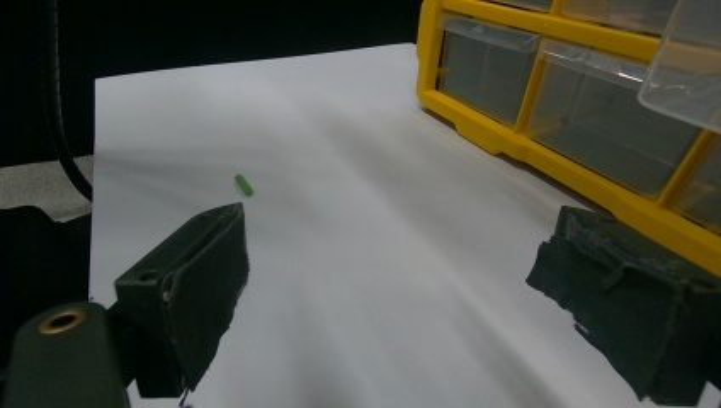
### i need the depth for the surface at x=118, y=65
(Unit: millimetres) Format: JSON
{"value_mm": 987}

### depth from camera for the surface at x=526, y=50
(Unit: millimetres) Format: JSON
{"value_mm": 288}

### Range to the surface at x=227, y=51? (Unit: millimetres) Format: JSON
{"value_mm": 1007}

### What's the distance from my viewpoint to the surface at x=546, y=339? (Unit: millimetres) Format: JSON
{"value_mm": 190}

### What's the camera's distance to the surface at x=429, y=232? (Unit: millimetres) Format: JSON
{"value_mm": 255}

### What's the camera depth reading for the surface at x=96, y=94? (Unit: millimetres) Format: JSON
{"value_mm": 452}

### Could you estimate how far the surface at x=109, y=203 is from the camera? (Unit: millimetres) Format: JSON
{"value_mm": 278}

